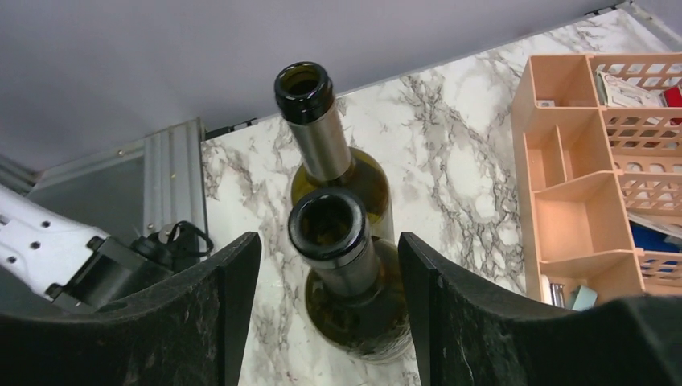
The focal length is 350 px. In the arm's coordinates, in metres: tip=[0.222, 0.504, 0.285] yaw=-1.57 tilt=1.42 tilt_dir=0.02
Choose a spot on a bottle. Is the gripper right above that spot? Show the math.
Bottle: at (337, 165)
Where the gripper would land: (330, 239)
Offset right in the image ≈ -0.001 m
Offset up in the image ≈ 0.059 m
Image right, in the arm's axes = (cos(yaw), sin(yaw)) = (cos(-1.57), sin(-1.57)) = (0.001, -1.000)
Image up, in the arm's axes = (-sin(yaw), cos(yaw)) = (1.000, 0.001)
Move = offset right * image right + offset up * image up = -0.001 * (0.001, -1.000) + 0.059 * (1.000, 0.001) = (0.059, 0.001) m
Target = tip + move = (0.222, 0.504) + (0.059, 0.001) = (0.281, 0.505) m
Length of the move = sqrt(0.059^2 + 0.001^2) = 0.059 m
Lined up (within 0.02 m)? 0.059 >= 0.02, so no
